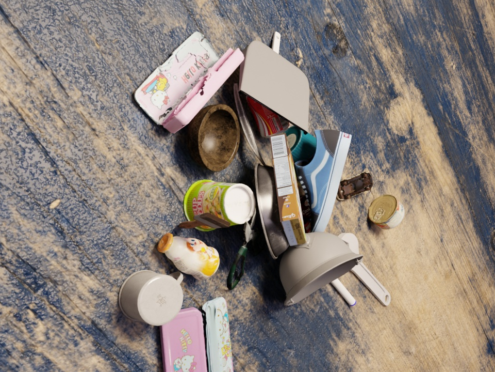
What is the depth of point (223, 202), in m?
0.807
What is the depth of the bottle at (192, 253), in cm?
82.8
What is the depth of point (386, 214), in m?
1.204
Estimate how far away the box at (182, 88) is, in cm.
84.4
